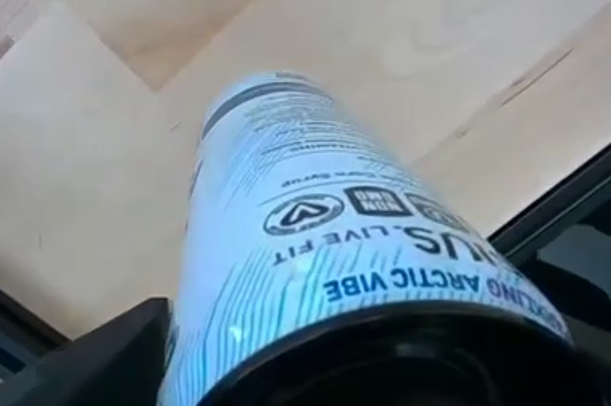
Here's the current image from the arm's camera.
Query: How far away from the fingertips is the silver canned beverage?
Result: 4.6 cm away.
